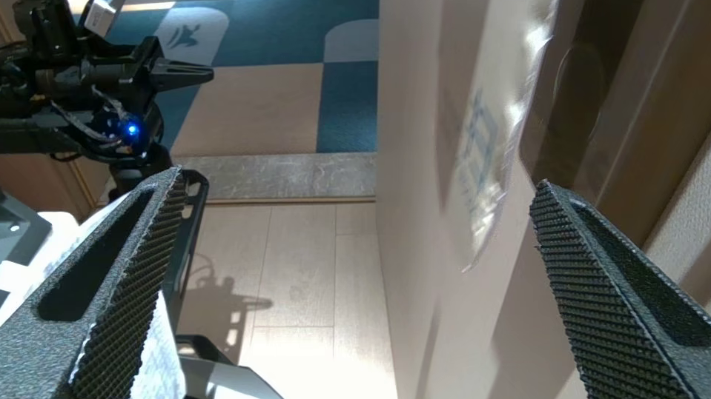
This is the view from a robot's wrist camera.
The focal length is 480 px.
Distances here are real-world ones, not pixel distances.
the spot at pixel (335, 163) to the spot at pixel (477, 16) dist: 1.28 m.
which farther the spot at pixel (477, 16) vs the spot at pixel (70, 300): The spot at pixel (477, 16).
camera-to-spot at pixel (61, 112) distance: 0.57 m.
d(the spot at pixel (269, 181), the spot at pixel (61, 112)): 0.98 m.
